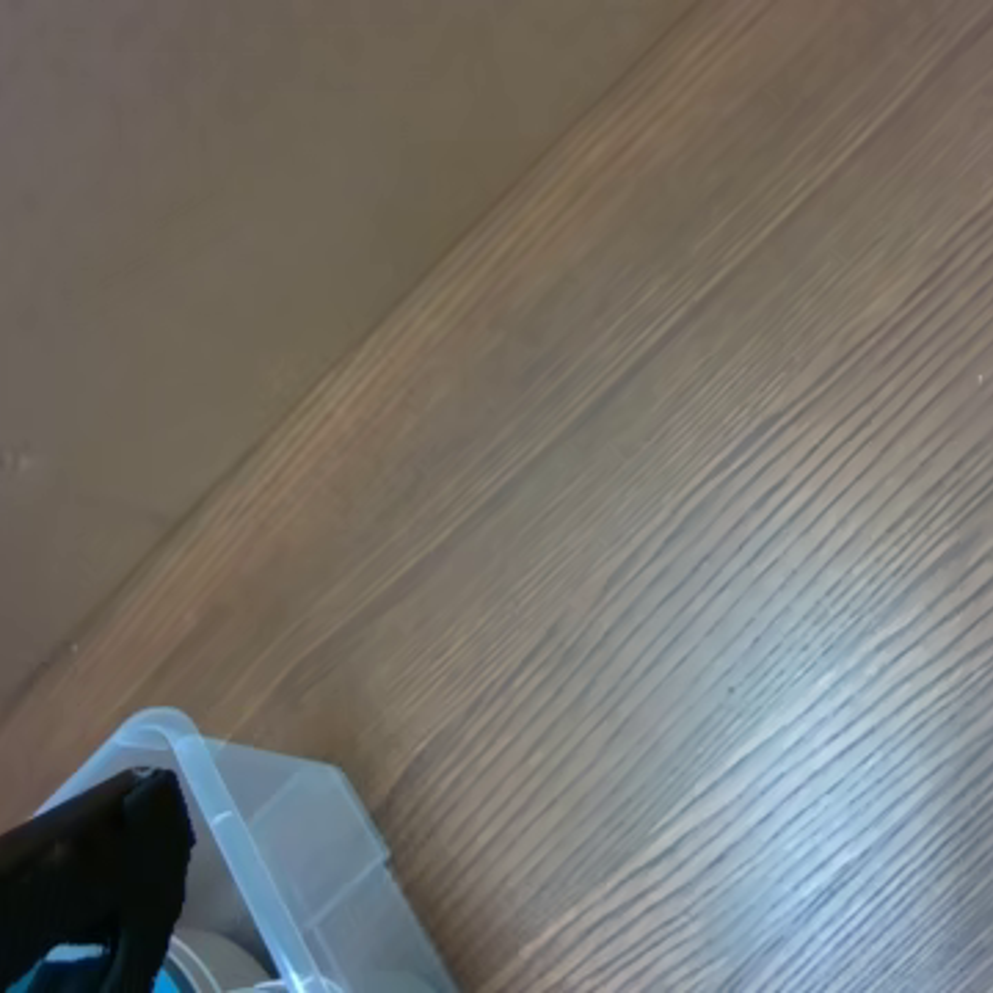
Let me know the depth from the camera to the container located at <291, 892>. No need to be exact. approx. 15 inches
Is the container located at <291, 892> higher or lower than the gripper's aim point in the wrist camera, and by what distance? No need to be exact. down 10 inches
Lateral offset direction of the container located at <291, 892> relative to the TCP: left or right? left
